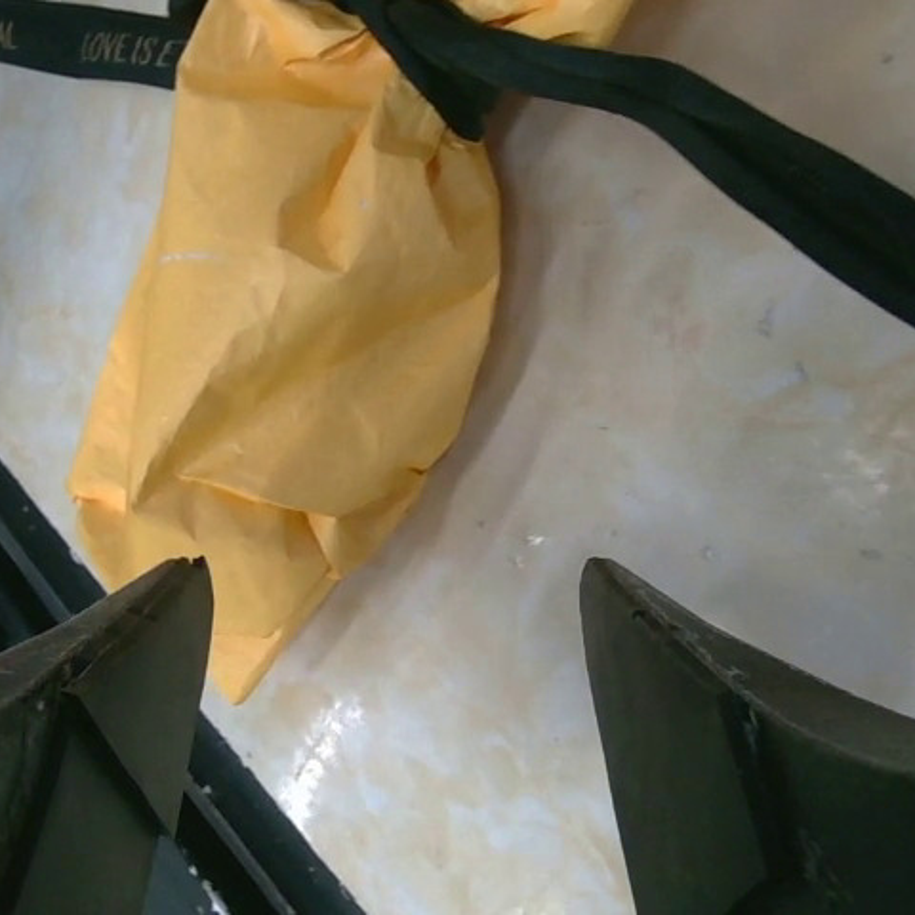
Question: In image pixel coordinates, with x growing rightward, does the black ribbon located at x=896, y=252 have a smaller x value than the knot located at x=460, y=96?
Answer: No.

Question: From the camera's view, which side of the black ribbon located at x=896, y=252 should you push, left or right, to slide it away from the knot located at x=460, y=96?
Answer: Left.

